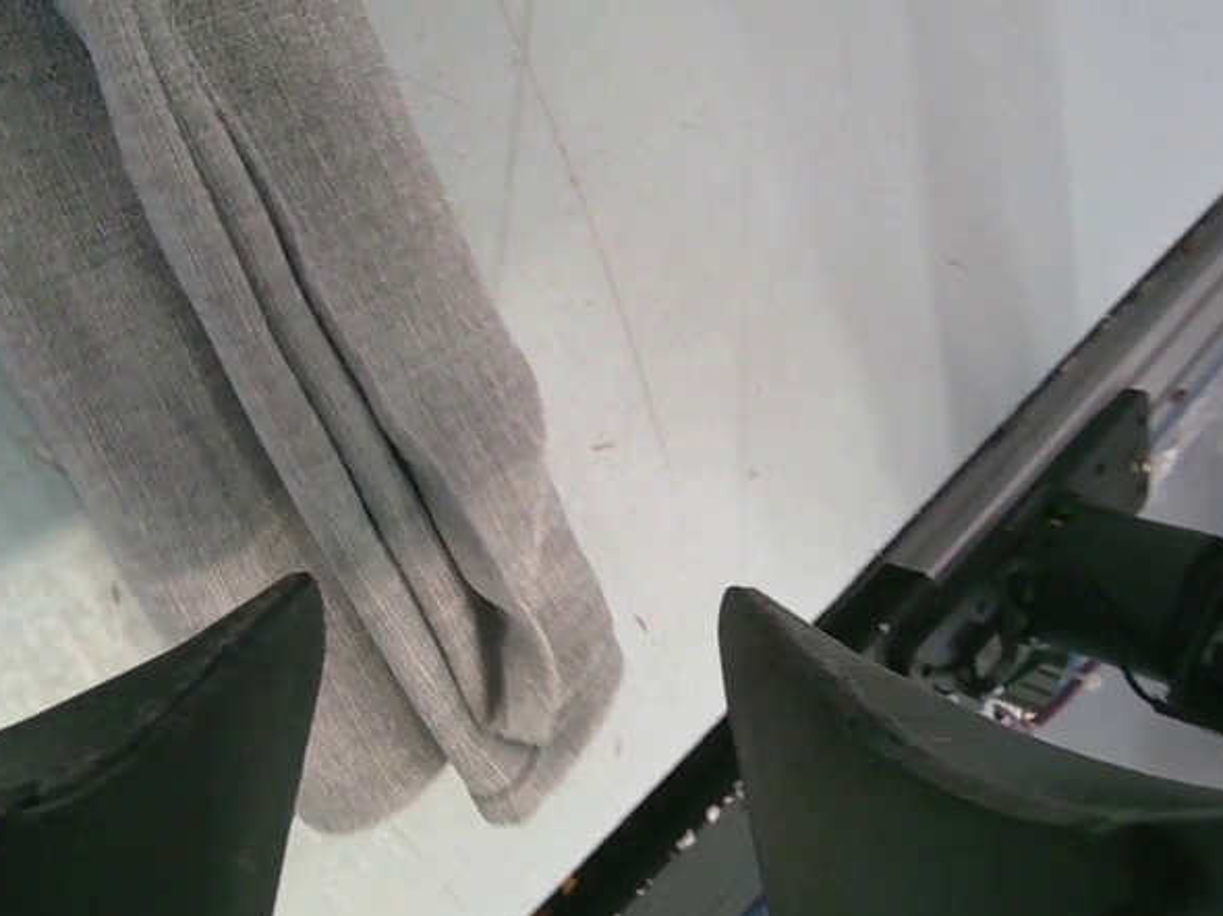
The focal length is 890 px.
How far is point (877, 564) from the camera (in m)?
0.34
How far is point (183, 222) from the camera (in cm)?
15.3
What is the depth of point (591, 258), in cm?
22.0
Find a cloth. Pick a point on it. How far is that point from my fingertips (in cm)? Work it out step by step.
Where the fingertips would meet: pixel (515, 607), depth ≈ 14.9 cm
Cloth: pixel (150, 154), depth ≈ 15.0 cm
Forward = object depth − fingertip depth = 15.0 − 14.9 = 0.1 cm
Right of the fingertips ≈ -6.2 cm
Down from the fingertips ≈ -7.6 cm
Total distance = √(forward² + right² + down²) = √(0.1² + (-6.2)² + (-7.6)²) = 9.8 cm
